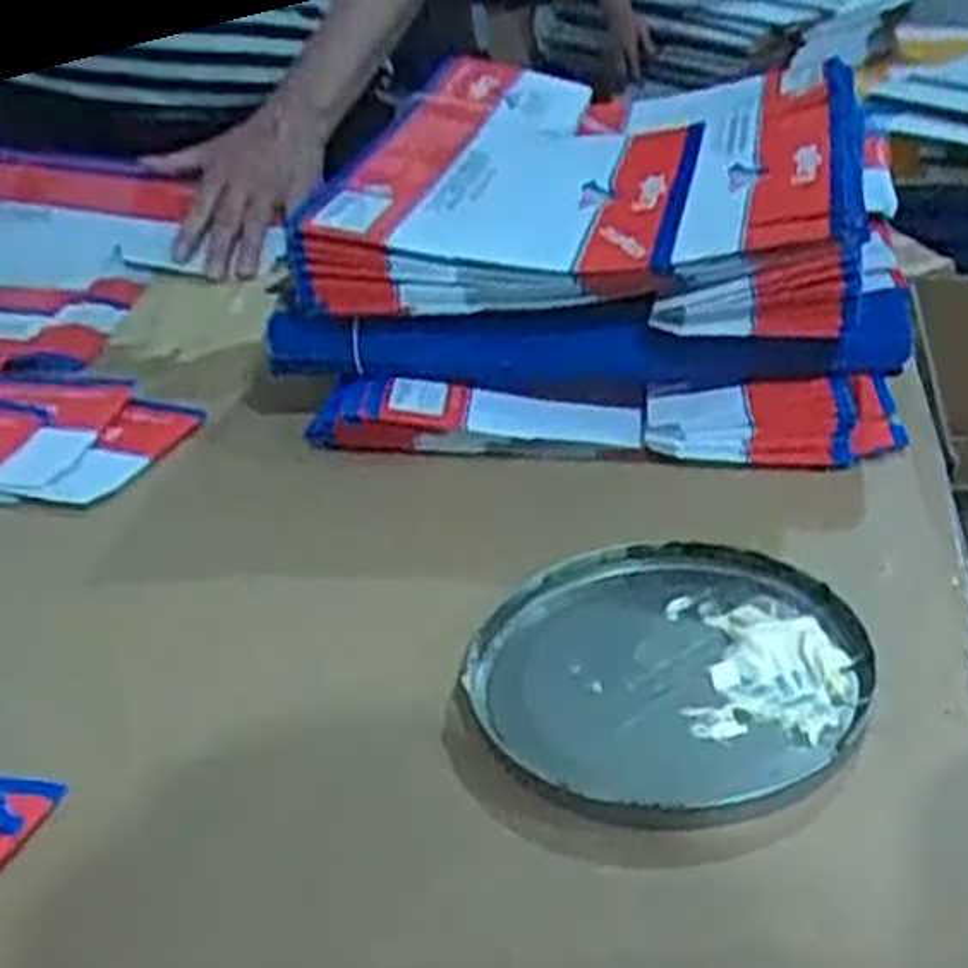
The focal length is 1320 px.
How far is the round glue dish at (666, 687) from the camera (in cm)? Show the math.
Edges: (457, 684), (875, 684)
Actual size ≈ 17.7 cm
Size in pixels = 875 - 457 = 418 px
Distance = focal length · actual size / size in pixels = 1320 · 17.7 / 418 = 55.9 cm
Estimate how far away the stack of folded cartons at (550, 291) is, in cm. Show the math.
Edges: (266, 327), (909, 327)
Actual size ≈ 39.7 cm
Size in pixels = 909 - 266 = 643 px
Distance = focal length · actual size / size in pixels = 1320 · 39.7 / 643 = 81.5 cm
